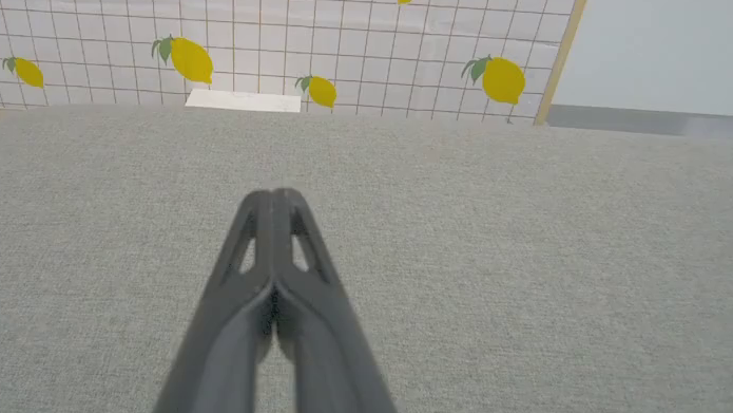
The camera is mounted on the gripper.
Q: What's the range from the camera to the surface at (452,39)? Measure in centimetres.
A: 96.5 centimetres
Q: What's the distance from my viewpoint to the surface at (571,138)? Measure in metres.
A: 0.511 metres
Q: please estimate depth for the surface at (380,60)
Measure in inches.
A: 38.3 inches
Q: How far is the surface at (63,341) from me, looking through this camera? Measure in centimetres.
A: 25.2 centimetres
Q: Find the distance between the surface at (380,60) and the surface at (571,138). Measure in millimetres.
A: 533 millimetres
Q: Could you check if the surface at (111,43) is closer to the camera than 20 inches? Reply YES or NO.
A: NO
